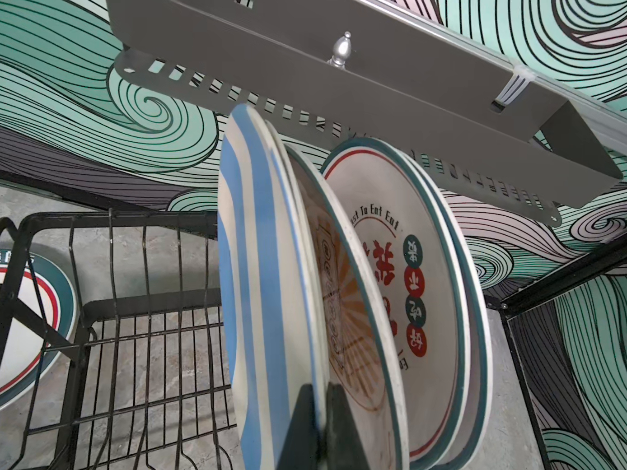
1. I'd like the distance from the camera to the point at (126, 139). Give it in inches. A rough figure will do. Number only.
17
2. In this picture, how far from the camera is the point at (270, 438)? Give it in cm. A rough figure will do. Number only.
14
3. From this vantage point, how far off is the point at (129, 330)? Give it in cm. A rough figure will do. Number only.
42
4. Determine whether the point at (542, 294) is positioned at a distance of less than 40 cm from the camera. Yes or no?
No
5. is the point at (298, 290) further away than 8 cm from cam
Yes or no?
Yes
